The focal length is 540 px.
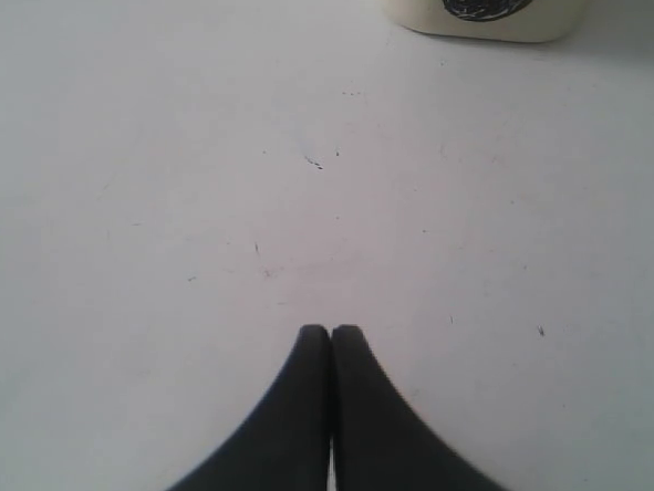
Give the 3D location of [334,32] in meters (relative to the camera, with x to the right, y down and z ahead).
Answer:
(0.006, -0.158, 0.398)

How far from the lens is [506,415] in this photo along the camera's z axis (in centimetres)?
22.5

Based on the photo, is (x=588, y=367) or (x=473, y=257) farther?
(x=473, y=257)

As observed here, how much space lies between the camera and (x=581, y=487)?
0.211 m

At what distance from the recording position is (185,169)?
0.985 ft

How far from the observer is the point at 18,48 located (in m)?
0.363

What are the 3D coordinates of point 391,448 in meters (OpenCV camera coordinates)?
(0.008, 0.027, 0.073)

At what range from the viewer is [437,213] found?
292mm

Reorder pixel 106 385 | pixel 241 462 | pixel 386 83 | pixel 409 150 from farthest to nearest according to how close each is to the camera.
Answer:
pixel 386 83
pixel 409 150
pixel 106 385
pixel 241 462

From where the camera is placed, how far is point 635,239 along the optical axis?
291 millimetres

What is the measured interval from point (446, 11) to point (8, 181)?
29.7 centimetres

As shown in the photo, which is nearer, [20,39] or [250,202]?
[250,202]

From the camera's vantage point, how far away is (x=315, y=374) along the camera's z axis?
9.4 centimetres

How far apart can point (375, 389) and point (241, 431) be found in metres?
0.023

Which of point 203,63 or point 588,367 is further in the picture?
point 203,63

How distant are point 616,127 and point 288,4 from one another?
0.829ft

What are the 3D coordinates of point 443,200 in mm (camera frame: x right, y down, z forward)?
(64, -25, 299)

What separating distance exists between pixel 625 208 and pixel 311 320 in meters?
0.190

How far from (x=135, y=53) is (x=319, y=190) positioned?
0.177 m

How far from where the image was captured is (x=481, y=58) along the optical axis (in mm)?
388

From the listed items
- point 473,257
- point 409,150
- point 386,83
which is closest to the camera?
point 473,257

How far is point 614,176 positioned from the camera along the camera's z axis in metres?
0.321

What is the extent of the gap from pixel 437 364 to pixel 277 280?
0.268 feet
